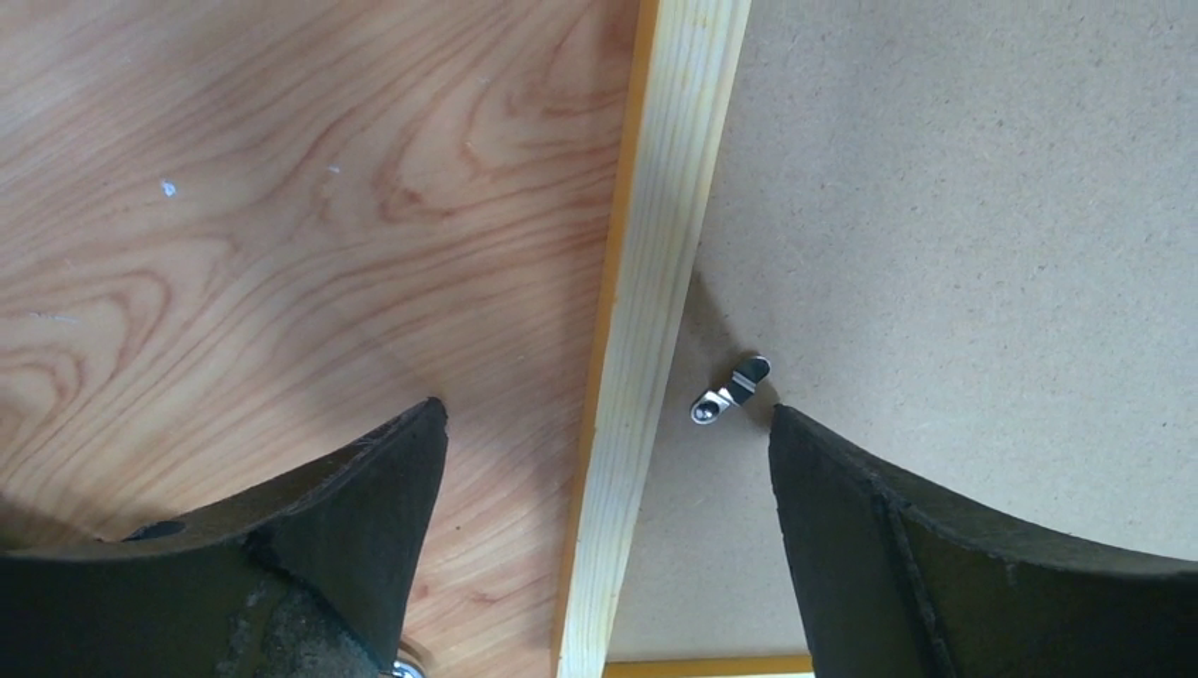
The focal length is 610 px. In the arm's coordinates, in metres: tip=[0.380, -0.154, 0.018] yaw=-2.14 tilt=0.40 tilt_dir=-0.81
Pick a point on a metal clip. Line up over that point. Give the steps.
Metal clip: pixel (750, 370)
Spot straight below the gripper: (604, 416)
Offset right in the picture ≈ 0.037 m
Offset up in the picture ≈ 0.008 m
Picture right, in the arm's axes = (cos(yaw), sin(yaw)) = (cos(-2.14), sin(-2.14)) = (-0.539, -0.842)
Picture up, in the arm's axes = (-sin(yaw), cos(yaw)) = (0.842, -0.539)
Move = offset right × picture right + offset up × picture up = 0.037 × (-0.539, -0.842) + 0.008 × (0.842, -0.539) = (-0.013, -0.035) m
Target = tip + move = (0.380, -0.154) + (-0.013, -0.035) = (0.367, -0.189) m
Distance to move = √((-0.013)² + (-0.035)²) = 0.037 m
Lined up before moving (within 0.02 m)? 0.037 ≥ 0.02, so no
